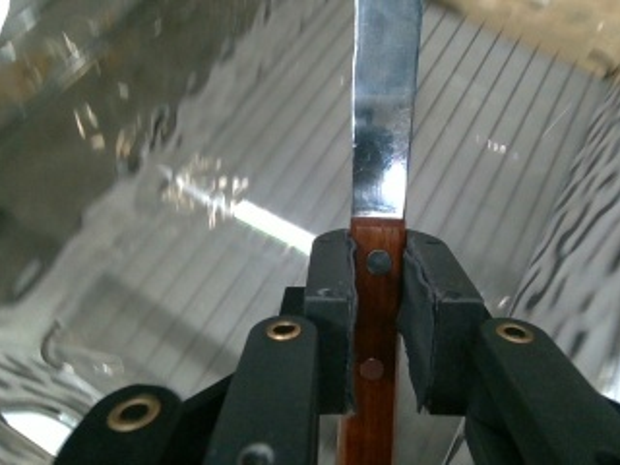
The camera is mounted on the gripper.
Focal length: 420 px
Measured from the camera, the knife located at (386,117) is 8.3 centimeters away.
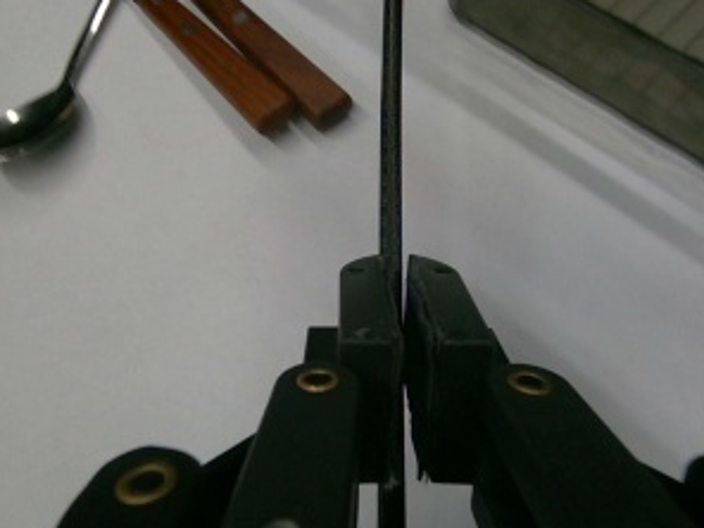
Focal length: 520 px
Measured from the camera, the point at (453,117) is 18.3 centimeters away.
